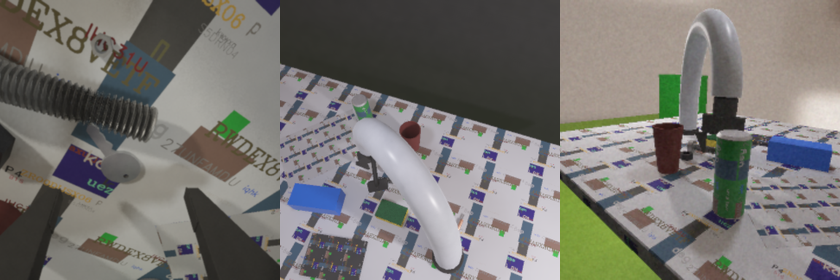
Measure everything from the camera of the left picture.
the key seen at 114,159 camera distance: 14 cm
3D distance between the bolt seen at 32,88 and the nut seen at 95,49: 4 cm
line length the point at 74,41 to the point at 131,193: 12 cm
